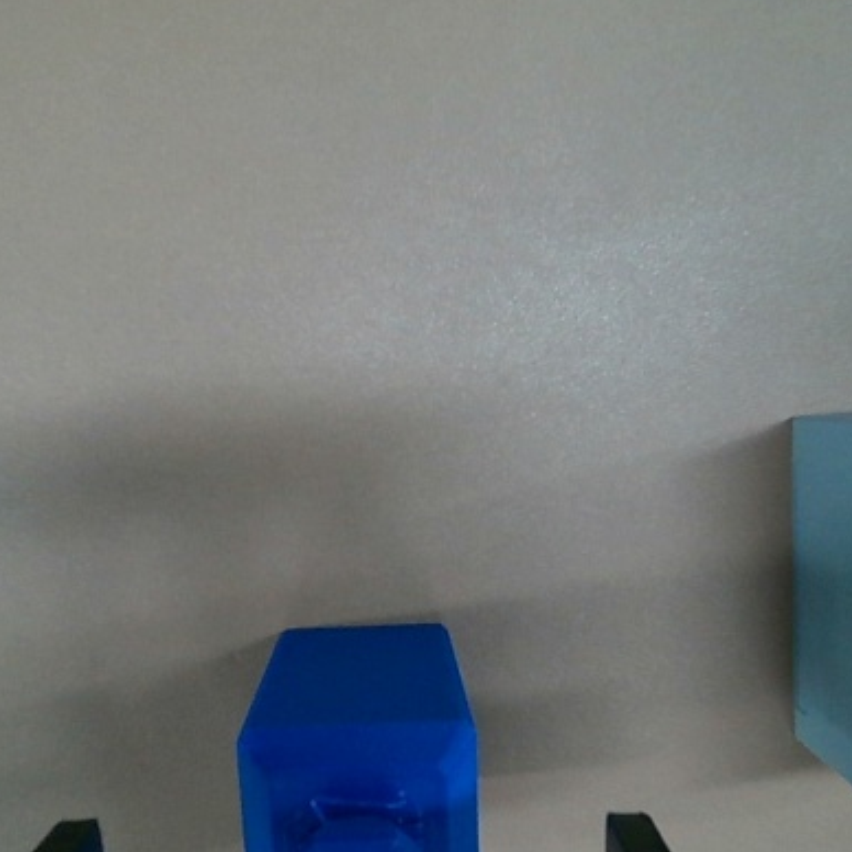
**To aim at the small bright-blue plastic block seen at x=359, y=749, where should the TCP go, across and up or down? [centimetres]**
0.1 centimeters left, then 0.7 centimeters up

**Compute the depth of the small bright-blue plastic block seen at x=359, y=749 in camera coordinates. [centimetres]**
roughly 16.4 centimeters

